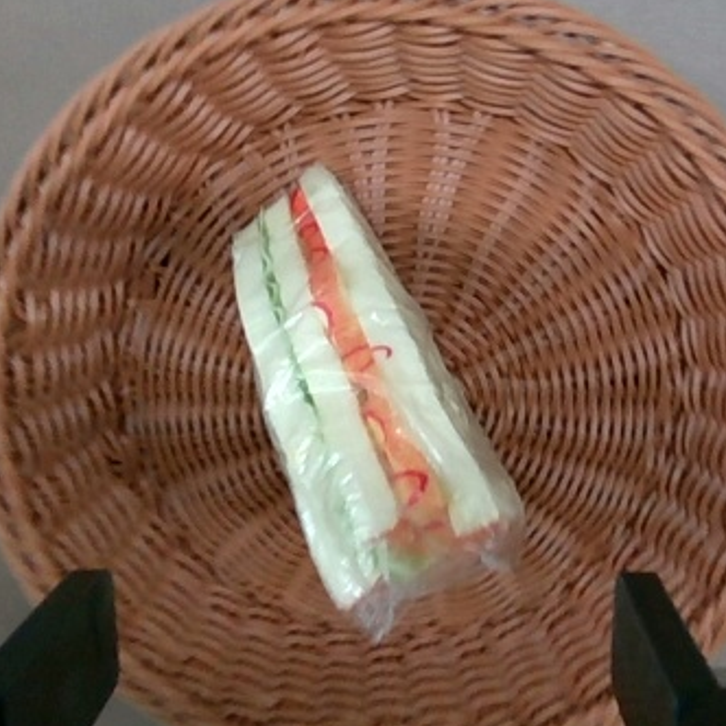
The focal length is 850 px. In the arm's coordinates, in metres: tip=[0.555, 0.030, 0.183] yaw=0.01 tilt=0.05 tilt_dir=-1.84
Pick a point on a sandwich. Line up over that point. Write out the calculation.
Sandwich: at (366, 401)
Spot straight below the gripper: (390, 461)
Error right in the image ≈ -0.008 m
Error up in the image ≈ 0.011 m
Image right, in the arm's axes = (cos(yaw), sin(yaw)) = (cos(0.01), sin(0.01)) = (1.000, 0.010)
Image up, in the arm's axes = (-sin(yaw), cos(yaw)) = (-0.010, 1.000)
Move = error right * image right + error up * image up = -0.008 * (1.000, 0.010) + 0.011 * (-0.010, 1.000) = (-0.008, 0.011) m
Goal = tip + move = (0.555, 0.030) + (-0.008, 0.011) = (0.547, 0.041) m
Distance to move = sqrt((-0.008)^2 + 0.011^2) = 0.014 m
Lined up already (within 0.02 m)? 0.014 < 0.02, so yes
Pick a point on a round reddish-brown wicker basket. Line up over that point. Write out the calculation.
Round reddish-brown wicker basket: at (648, 346)
Spot straight below the gripper: (390, 461)
Error right in the image ≈ 0.093 m
Error up in the image ≈ 0.003 m
Image right, in the arm's axes = (cos(yaw), sin(yaw)) = (cos(0.01), sin(0.01)) = (1.000, 0.010)
Image up, in the arm's axes = (-sin(yaw), cos(yaw)) = (-0.010, 1.000)
Move = error right * image right + error up * image up = 0.093 * (1.000, 0.010) + 0.003 * (-0.010, 1.000) = (0.093, 0.004) m
Goal = tip + move = (0.555, 0.030) + (0.093, 0.004) = (0.648, 0.034) m
Distance to move = sqrt(0.093^2 + 0.004^2) = 0.093 m
Lined up already (within 0.02 m)? 0.093 >= 0.02, so no
